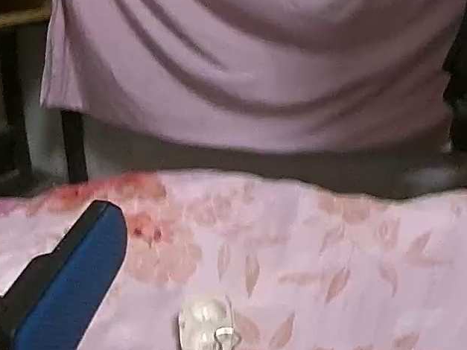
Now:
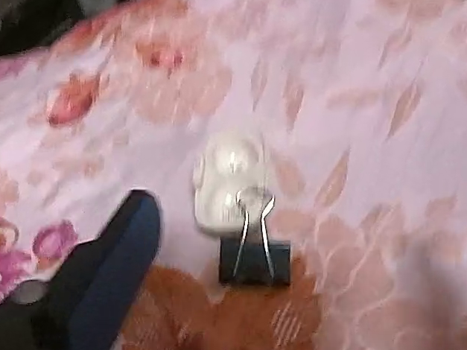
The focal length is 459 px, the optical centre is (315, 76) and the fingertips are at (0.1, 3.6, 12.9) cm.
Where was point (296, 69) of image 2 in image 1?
[254, 253]
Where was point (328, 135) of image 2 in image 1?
[278, 301]
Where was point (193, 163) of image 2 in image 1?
[176, 310]
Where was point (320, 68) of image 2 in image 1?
[273, 253]
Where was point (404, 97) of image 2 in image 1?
[336, 278]
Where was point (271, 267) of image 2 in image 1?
out of view
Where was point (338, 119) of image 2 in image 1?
[286, 291]
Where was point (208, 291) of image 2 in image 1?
out of view
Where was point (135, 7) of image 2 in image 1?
[117, 183]
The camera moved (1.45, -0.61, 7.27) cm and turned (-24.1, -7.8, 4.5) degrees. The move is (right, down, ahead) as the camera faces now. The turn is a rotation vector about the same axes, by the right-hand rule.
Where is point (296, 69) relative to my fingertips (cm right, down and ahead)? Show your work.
In image 1: (254, 253)
Lens distortion: too large to triangulate
Estimated depth: about 23.0 cm
Right of the camera = (x - centre x) * depth / focal length = (296 - 315) * 23.0 / 459 = -1.0 cm
Down from the camera = (y - centre y) * depth / focal length = (69 - 76) * 23.0 / 459 = -0.4 cm
Offset = (right, down, depth) - fingertips = (-1.0, -0.4, 23.0) - (0.1, 3.6, 12.9) = (-1.1, -4.0, 10.1) cm
Between the fingers? no
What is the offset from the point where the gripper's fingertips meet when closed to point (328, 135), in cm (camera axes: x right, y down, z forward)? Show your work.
In image 1: (278, 301)
Lens distortion: too large to triangulate
Estimated depth: about 20.2 cm
Right of the camera = (x - centre x) * depth / focal length = (328 - 315) * 20.2 / 459 = 0.6 cm
Down from the camera = (y - centre y) * depth / focal length = (135 - 76) * 20.2 / 459 = 2.6 cm
Offset = (right, down, depth) - fingertips = (0.6, 2.6, 20.2) - (0.1, 3.6, 12.9) = (0.5, -1.0, 7.3) cm
Between the fingers? no
